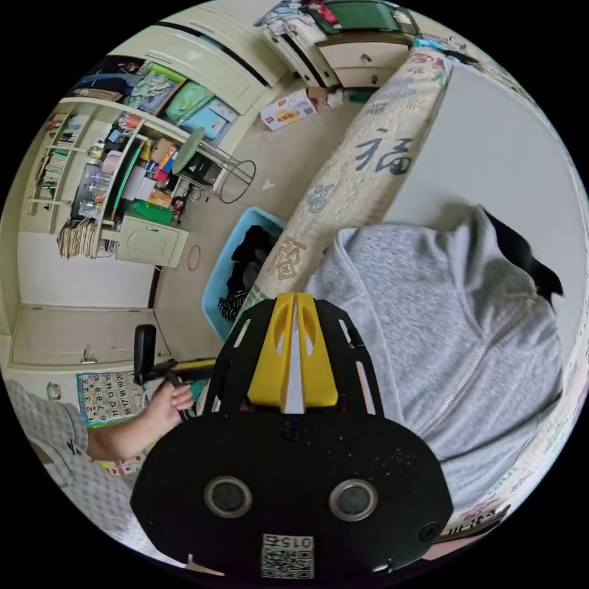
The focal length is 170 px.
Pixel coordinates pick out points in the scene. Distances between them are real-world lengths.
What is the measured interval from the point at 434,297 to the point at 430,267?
0.04m

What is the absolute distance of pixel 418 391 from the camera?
0.17 metres

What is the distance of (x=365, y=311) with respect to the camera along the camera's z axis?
0.21 meters

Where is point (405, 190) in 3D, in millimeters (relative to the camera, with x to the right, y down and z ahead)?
(153, -155, 189)

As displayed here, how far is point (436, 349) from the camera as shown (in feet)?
0.54

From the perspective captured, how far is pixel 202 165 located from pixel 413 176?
210.6 centimetres

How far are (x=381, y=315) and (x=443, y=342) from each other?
0.283 ft

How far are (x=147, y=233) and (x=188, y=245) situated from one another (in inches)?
19.75

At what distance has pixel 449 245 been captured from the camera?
16.0 cm

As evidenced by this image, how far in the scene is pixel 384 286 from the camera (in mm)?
206

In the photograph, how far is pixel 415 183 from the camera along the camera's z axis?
0.590 ft

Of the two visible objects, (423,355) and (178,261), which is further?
(178,261)

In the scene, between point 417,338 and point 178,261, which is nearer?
point 417,338

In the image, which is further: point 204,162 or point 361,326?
point 204,162

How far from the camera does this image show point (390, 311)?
0.20 metres

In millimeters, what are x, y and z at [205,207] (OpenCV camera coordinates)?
(-1015, -1028, 1607)

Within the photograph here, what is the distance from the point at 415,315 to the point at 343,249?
0.426 ft

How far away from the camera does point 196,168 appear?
1343mm

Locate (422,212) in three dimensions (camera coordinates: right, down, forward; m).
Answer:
(0.168, -0.117, 0.179)

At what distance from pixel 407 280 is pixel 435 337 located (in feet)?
0.26

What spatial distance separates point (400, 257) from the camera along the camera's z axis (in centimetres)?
19.5
